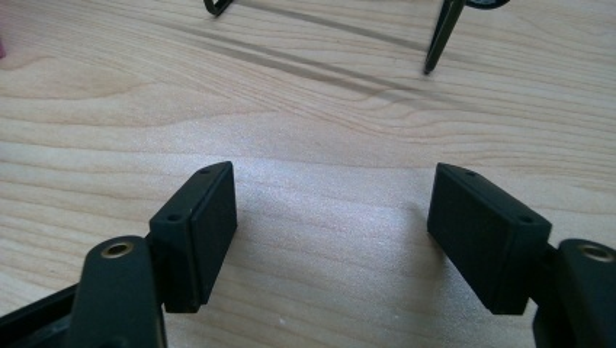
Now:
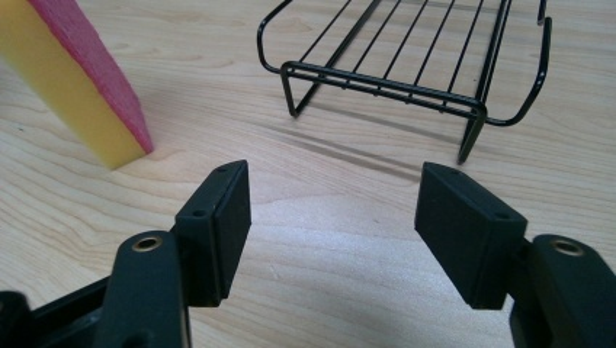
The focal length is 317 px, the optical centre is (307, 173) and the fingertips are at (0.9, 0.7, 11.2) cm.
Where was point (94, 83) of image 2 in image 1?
out of view
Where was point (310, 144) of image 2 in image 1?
[233, 49]
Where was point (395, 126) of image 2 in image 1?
[347, 29]
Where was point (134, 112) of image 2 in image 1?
out of view
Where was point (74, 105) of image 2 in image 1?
out of view
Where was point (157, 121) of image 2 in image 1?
[14, 17]
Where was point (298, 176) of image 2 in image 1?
[215, 89]
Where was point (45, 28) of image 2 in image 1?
out of view
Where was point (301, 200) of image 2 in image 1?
[218, 120]
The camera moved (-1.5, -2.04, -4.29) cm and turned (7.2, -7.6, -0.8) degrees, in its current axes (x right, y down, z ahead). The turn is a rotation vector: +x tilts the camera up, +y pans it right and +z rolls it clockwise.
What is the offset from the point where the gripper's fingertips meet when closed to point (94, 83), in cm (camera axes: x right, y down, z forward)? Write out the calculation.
In image 1: out of view, so can't triangulate
Estimated depth ≈ 16.1 cm
Right of the camera ≈ -11.0 cm
Down from the camera ≈ -4.6 cm
Offset = (right, down, depth) − fingertips = (-11.0, -4.6, 16.1) − (0.9, 0.7, 11.2) = (-11.9, -5.3, 4.9) cm
Between the fingers? no
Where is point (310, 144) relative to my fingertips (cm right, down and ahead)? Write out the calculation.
In image 1: (233, 49)
Lens distortion: small
Corrected for the turn = (233, 49) rotated by (-7.2, 7.6, 0.8) degrees = (280, 94)
Disparity in y = 94 − 144 = -50 px
Pixels from centre = 94 − 173 = -79 px
Depth = (focal length × move down − pixels from centre × move ahead) / disparity = (317 × (-2.04) − (-79) × (-4.29)) / (-50) = (-646.68 − 338.91) / (-50) = -985.59 / (-50) = 19.7 cm
Right of the camera = (x − centre x) × depth / focal length = (310 − 307) × 19.7 / 317 = 0.2 cm
Down from the camera = (y − centre y) × depth / focal length = (144 − 173) × 19.7 / 317 = -1.8 cm
Offset = (right, down, depth) − fingertips = (0.2, -1.8, 19.7) − (0.9, 0.7, 11.2) = (-0.7, -2.5, 8.5) cm
Between the fingers? no
